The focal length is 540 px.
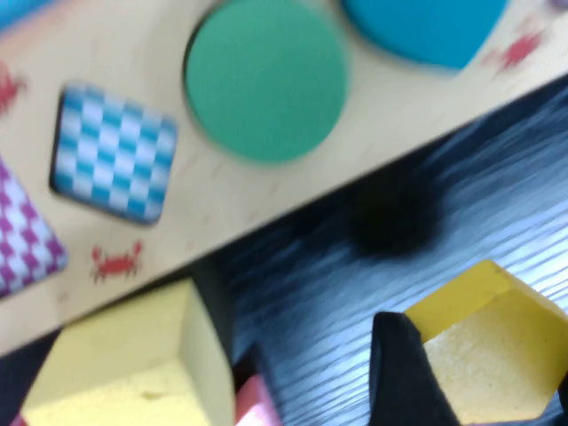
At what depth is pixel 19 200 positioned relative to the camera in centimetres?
12.4

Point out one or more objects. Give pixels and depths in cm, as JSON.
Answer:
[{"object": "pentagon", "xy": [493, 342], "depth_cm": 11.4}]

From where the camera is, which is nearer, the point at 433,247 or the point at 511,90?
the point at 511,90

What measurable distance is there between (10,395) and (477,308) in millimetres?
122

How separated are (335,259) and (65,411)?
73 millimetres

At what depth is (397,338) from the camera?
10.0 cm

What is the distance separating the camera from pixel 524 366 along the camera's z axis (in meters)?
0.118

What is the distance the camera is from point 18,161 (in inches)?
4.74

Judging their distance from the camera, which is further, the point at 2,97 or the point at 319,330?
the point at 319,330

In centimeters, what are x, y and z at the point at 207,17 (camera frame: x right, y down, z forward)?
(-1.6, -4.2, 11.3)

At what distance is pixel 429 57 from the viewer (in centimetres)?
11.5

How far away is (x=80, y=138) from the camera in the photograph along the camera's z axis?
120 mm

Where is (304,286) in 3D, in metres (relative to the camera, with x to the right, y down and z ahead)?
(0.005, 0.019, 0.147)

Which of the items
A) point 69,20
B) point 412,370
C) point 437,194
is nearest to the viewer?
point 412,370

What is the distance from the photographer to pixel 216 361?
5.42 inches

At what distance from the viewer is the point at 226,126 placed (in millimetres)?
114

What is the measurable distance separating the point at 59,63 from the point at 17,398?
9.1 cm

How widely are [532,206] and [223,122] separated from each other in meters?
0.086
